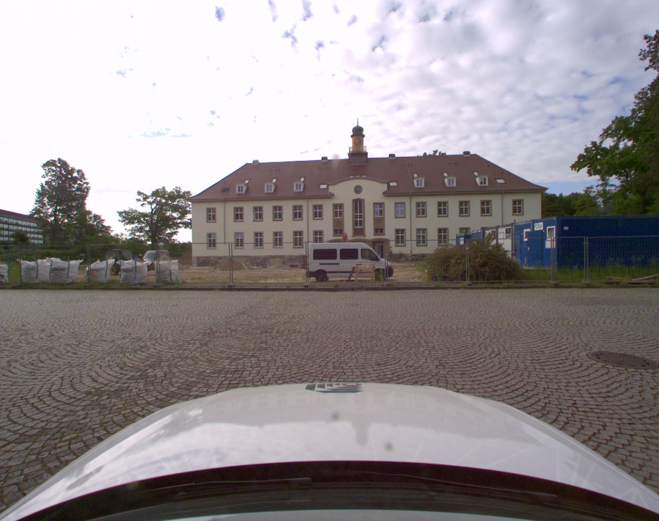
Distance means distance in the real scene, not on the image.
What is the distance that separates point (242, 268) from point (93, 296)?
26.1m

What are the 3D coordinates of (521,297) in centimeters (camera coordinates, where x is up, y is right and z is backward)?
(-112, 587, -1050)

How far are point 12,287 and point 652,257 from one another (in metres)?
31.1

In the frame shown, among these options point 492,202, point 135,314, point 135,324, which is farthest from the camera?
point 492,202

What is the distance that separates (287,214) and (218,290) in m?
35.7

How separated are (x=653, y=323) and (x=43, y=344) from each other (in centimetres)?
1175

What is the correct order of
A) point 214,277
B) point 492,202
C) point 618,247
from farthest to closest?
point 492,202, point 214,277, point 618,247

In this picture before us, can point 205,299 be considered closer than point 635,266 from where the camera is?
Yes

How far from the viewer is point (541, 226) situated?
18.8 m

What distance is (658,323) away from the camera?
6851 mm

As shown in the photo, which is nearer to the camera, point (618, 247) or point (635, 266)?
point (635, 266)

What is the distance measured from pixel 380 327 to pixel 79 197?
8893cm

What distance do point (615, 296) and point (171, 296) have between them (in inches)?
582

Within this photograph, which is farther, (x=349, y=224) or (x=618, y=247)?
(x=349, y=224)

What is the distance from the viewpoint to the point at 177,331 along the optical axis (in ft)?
22.5

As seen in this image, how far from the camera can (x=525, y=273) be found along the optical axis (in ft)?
53.7

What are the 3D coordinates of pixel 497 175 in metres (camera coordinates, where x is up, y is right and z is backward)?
(12.35, 24.42, -49.74)

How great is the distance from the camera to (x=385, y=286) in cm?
1481

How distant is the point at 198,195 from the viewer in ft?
170

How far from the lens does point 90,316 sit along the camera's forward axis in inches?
351

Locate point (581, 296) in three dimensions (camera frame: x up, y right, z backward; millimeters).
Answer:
(-1097, 7802, -10646)

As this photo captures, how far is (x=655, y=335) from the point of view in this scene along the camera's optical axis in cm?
594

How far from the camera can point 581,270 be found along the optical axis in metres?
17.1
